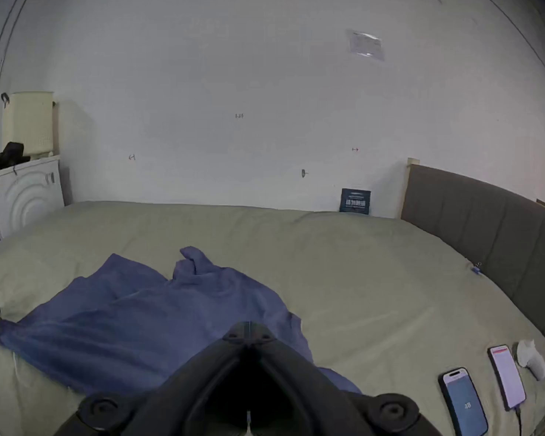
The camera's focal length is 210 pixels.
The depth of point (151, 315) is 29.7cm.
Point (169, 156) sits 101.7cm from the camera.
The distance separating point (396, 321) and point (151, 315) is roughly 46.0cm.
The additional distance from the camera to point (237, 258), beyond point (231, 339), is 45.4cm.
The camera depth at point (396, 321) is 33.9cm.
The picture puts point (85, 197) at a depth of 106.1cm.
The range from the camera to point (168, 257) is 50.2cm.
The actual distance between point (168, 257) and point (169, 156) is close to 73.5cm.
